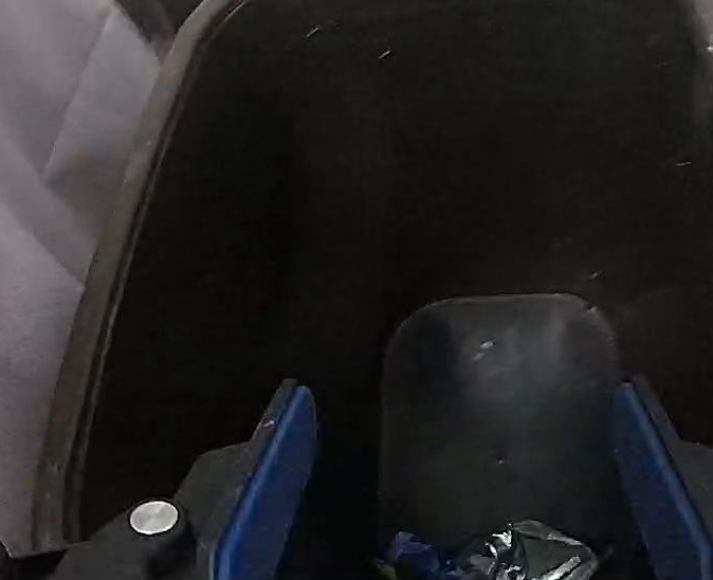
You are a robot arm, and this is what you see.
**Question:** Let me know the depth of the point at column 474, row 37.
**Answer:** 0.281 meters

**Question:** i need the depth for the point at column 2, row 468
**Answer:** 0.186 meters

**Question:** If I'm looking through this camera, how far away is the point at column 442, row 343?
**Answer:** 0.473 meters

**Question:** From the camera, how far is the point at column 360, row 39?
**Answer:** 0.287 meters

**Question:** Which is farther from the spot the photo was taken from, the point at column 110, row 29 or the point at column 6, row 560?
**Answer:** the point at column 110, row 29

**Question:** Work out how far the point at column 328, row 98 is from the camera's viewpoint.
**Answer:** 0.309 meters

**Question:** How long would a straight line from the point at column 360, row 39 to the point at column 2, row 468 be?
**Answer:** 0.234 meters

